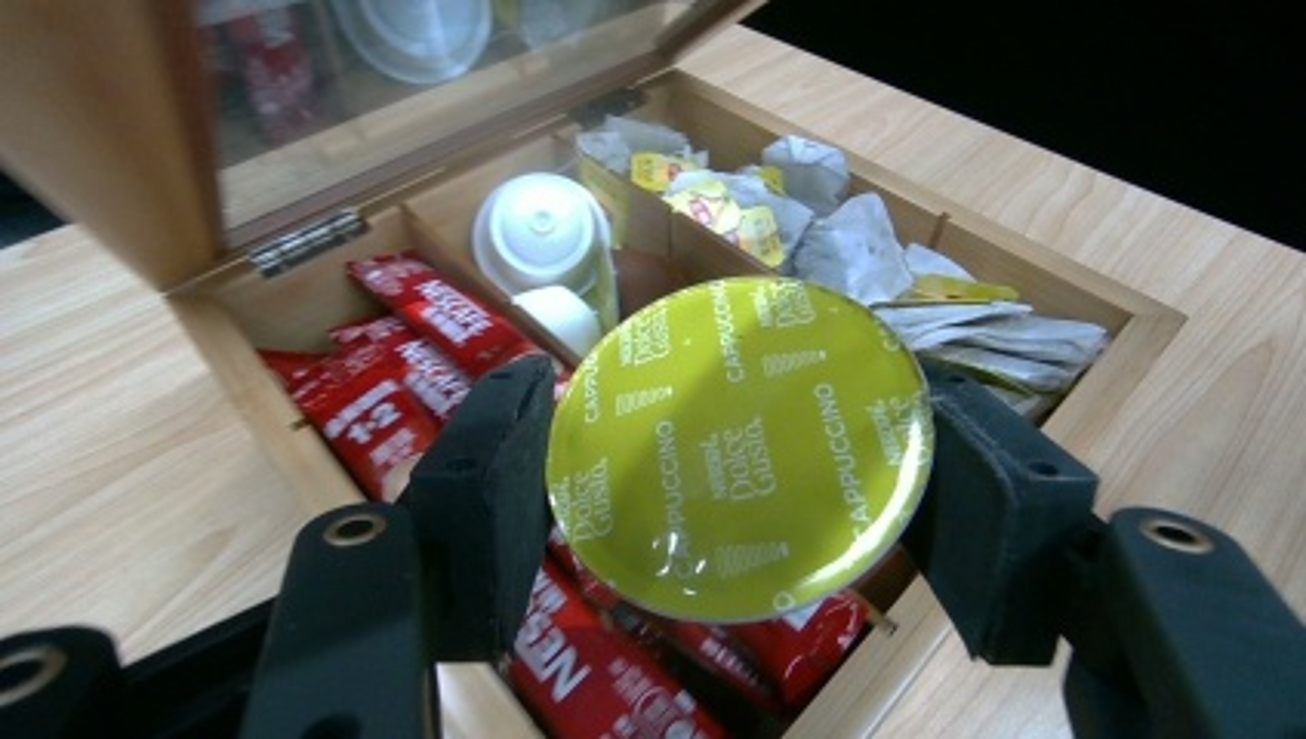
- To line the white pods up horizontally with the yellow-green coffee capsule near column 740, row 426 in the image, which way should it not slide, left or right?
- Left.
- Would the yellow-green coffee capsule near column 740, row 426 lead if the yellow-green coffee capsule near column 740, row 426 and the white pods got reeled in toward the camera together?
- Yes.
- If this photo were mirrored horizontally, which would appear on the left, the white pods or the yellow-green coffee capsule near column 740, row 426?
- The yellow-green coffee capsule.
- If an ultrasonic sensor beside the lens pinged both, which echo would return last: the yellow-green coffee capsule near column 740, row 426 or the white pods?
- The white pods.
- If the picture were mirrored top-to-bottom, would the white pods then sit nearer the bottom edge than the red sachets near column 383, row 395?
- Yes.
